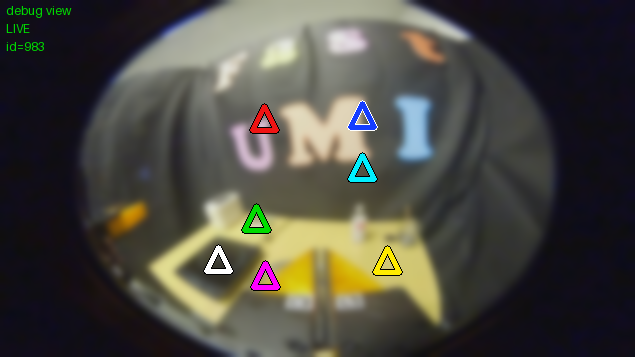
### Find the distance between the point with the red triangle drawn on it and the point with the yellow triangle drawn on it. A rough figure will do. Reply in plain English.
From the point with the red triangle drawn on it to the point with the yellow triangle drawn on it it is 89 cm.

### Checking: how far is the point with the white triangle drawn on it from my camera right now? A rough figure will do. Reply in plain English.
The image puts the point with the white triangle drawn on it at a depth of 46 cm.

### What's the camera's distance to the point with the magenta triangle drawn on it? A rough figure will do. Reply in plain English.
The point with the magenta triangle drawn on it sits 41 cm from the camera.

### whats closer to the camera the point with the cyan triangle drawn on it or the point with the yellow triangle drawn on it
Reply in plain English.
For the point with the cyan triangle drawn on it versus the point with the yellow triangle drawn on it, closer to the camera is the point with the yellow triangle drawn on it.

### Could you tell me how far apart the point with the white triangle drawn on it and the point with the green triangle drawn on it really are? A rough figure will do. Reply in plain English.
Measured in 3D, the distance from the point with the white triangle drawn on it to the point with the green triangle drawn on it is 41 cm.

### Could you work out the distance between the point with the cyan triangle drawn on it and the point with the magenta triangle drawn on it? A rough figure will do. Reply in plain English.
The Euclidean distance from the point with the cyan triangle drawn on it to the point with the magenta triangle drawn on it measures 63 cm.

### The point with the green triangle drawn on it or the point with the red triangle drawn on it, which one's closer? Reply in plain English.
Checking the point with the red triangle drawn on it against the point with the green triangle drawn on it, the one with less depth is the point with the red triangle drawn on it.

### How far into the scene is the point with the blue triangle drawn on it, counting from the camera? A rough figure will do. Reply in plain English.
The camera's distance to the point with the blue triangle drawn on it comes out to 61 cm.

